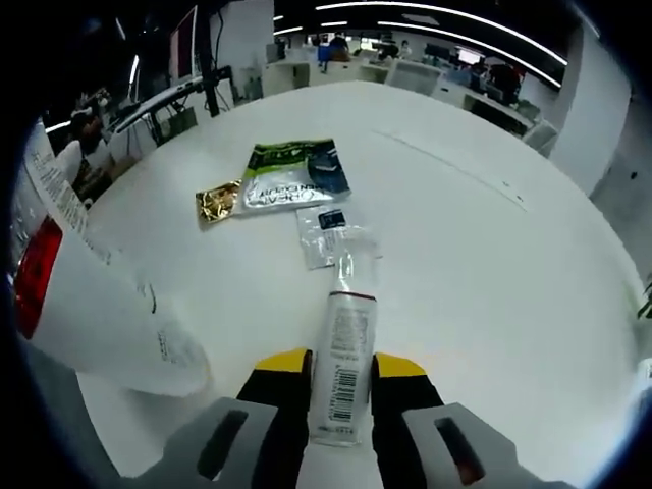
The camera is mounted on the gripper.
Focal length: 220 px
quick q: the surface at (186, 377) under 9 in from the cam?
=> yes
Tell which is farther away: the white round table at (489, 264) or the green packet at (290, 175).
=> the green packet
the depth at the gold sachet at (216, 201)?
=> about 7.8 in
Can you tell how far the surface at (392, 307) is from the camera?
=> about 5.6 in
